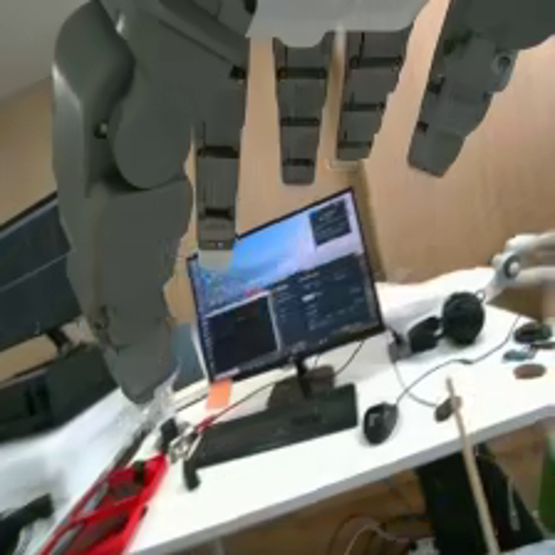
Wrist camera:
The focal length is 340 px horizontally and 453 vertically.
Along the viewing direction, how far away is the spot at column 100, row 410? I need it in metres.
Maybe 1.142 m.
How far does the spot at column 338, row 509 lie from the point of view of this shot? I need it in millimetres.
It's roughly 1730 mm from the lens.
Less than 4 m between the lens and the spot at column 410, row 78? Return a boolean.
true
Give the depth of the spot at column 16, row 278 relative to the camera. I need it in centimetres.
119.3 cm.
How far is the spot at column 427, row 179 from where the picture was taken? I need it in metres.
It's 2.459 m away.
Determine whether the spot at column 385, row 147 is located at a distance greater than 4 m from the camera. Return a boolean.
false
